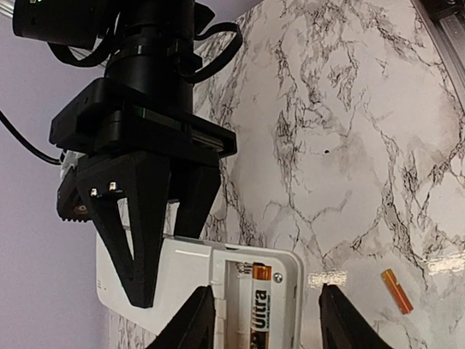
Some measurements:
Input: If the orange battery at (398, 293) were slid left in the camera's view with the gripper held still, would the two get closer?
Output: yes
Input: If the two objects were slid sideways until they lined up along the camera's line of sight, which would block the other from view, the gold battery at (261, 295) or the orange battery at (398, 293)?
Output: the gold battery
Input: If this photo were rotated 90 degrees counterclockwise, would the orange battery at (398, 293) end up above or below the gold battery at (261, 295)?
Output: above
